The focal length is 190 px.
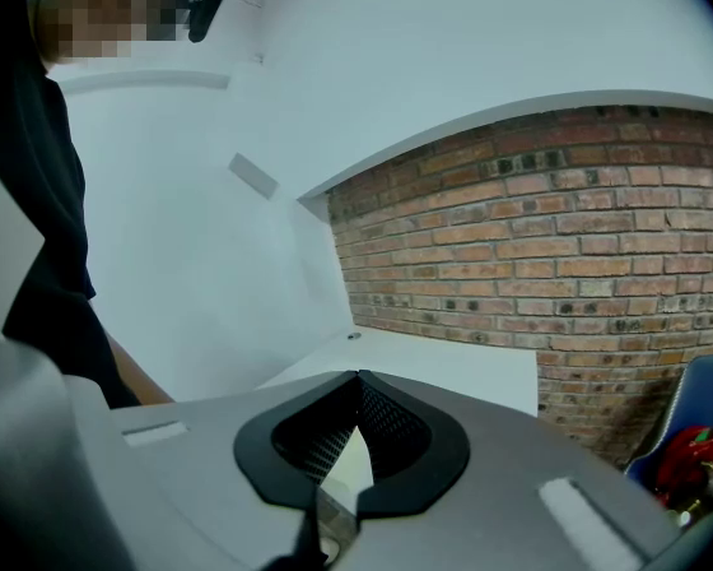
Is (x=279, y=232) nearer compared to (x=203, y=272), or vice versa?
(x=203, y=272)

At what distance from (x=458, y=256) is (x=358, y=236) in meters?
0.424

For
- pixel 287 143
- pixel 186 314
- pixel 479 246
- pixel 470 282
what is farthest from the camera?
pixel 287 143

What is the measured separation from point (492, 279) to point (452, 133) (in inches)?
17.51

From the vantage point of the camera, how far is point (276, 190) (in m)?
0.767

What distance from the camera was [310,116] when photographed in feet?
1.888

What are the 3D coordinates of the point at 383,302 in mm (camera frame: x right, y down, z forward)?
(121, 76, 840)

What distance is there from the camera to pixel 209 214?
2.190 feet

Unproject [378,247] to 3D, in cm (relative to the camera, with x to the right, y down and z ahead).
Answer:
(9.1, -15.3, 76.9)

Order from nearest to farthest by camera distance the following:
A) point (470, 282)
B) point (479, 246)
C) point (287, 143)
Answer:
1. point (479, 246)
2. point (470, 282)
3. point (287, 143)

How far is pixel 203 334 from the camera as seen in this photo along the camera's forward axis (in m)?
0.667

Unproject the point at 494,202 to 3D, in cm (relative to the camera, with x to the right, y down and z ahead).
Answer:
(39.6, -23.9, 45.3)

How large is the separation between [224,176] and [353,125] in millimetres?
604

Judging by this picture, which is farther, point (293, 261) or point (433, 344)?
point (293, 261)

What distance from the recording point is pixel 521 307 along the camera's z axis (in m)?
0.482

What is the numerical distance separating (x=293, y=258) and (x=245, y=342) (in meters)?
0.442

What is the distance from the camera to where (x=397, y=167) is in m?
0.606

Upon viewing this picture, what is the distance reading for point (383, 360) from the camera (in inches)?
26.92

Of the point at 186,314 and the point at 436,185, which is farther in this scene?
the point at 186,314

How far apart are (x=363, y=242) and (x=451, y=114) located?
563 mm

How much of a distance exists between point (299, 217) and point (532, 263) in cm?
88.0

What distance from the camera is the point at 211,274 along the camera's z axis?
69.3 centimetres

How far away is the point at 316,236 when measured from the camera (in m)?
0.869
